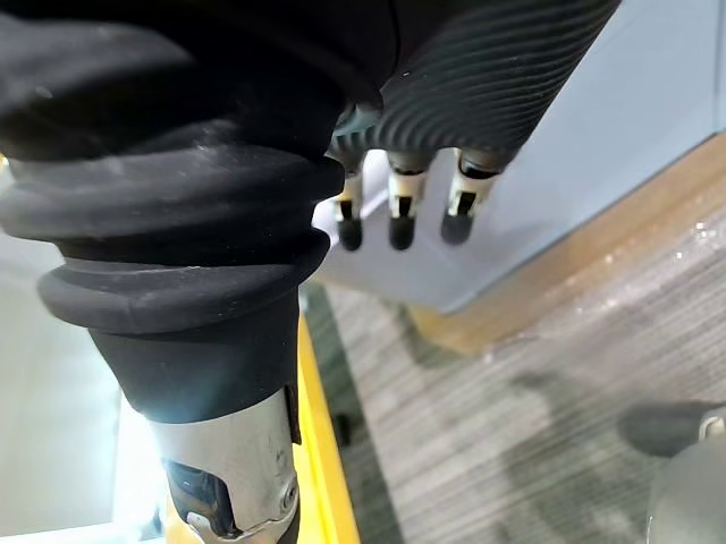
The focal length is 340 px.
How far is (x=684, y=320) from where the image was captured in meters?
0.466

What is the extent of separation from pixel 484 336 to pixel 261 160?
2.049 ft

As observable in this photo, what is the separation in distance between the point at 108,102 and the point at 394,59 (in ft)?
0.143

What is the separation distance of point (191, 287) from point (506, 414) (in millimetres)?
616

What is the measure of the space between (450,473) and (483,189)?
584 millimetres

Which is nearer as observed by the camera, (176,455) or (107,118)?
(107,118)

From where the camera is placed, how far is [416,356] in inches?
27.07

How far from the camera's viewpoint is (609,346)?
508mm

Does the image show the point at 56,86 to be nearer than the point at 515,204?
Yes

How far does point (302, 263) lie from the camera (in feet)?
0.212

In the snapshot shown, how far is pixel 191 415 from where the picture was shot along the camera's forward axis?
0.233 ft

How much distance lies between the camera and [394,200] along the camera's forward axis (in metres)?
0.160

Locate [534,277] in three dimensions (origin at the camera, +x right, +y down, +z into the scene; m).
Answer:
(0.286, -0.013, 0.545)

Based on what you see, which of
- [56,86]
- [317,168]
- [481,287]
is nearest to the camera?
[56,86]

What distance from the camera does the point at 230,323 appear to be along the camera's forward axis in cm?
6.2

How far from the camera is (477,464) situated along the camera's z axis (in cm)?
57.0

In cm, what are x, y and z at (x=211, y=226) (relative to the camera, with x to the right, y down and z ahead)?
(-2.1, -0.9, 5.1)

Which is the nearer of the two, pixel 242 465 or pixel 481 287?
pixel 242 465

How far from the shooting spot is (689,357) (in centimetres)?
45.3

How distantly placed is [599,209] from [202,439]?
0.544 metres

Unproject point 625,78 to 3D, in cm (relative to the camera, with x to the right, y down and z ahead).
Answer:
(22.8, -17.3, 28.7)

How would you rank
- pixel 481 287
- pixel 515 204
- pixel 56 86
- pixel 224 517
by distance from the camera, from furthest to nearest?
pixel 481 287 → pixel 515 204 → pixel 224 517 → pixel 56 86
